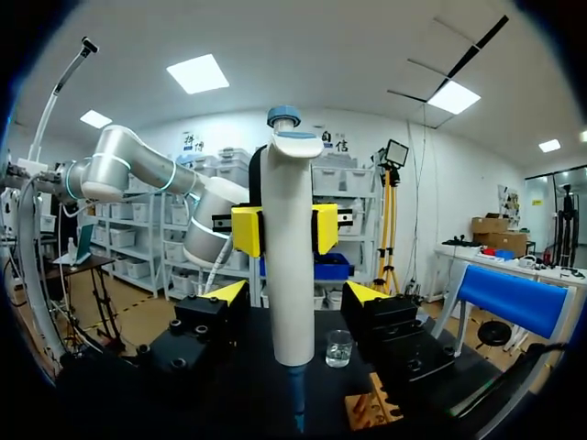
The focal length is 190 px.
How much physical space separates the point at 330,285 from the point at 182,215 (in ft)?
6.213

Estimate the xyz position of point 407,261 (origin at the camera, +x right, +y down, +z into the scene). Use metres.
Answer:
(1.506, 0.646, 2.285)

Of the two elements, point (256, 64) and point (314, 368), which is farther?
point (256, 64)

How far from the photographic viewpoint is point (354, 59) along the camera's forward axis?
135.4 centimetres

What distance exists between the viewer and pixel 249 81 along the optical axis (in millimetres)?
1797

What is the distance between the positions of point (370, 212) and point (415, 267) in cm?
112.7

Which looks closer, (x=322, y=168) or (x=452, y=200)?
(x=322, y=168)

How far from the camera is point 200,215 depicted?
315 mm

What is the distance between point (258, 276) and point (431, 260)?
2396 millimetres

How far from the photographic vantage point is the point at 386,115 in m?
2.337

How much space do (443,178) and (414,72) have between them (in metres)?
1.706

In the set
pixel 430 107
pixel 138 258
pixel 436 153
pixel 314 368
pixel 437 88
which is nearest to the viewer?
pixel 314 368

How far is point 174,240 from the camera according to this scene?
2.287 meters

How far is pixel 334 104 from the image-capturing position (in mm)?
2262

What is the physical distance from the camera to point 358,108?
230.0cm

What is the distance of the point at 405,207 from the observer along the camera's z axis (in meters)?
2.317

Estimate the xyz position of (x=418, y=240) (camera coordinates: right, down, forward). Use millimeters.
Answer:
(1684, 363, 2297)

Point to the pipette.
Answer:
(286, 165)
